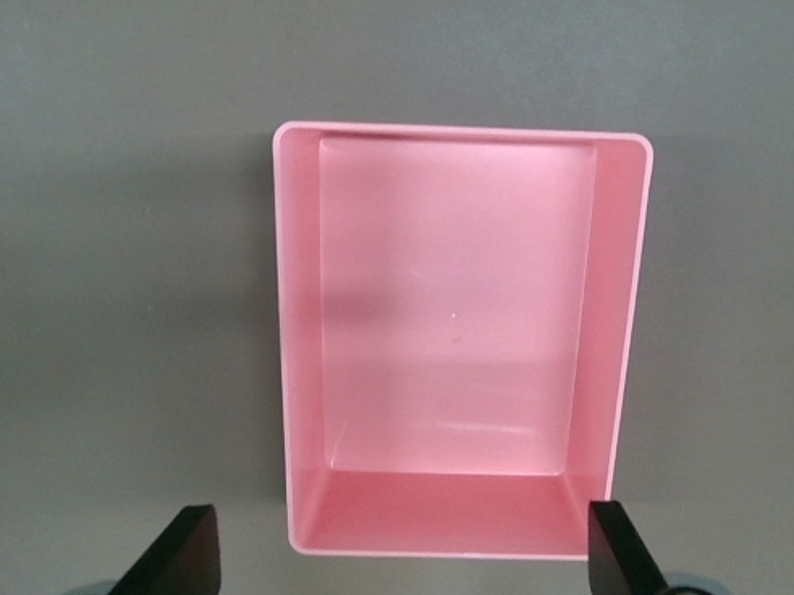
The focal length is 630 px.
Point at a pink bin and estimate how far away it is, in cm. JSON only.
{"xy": [461, 262], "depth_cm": 51.6}
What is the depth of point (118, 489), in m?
0.57
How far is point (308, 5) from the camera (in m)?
0.46
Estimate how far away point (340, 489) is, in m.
0.55
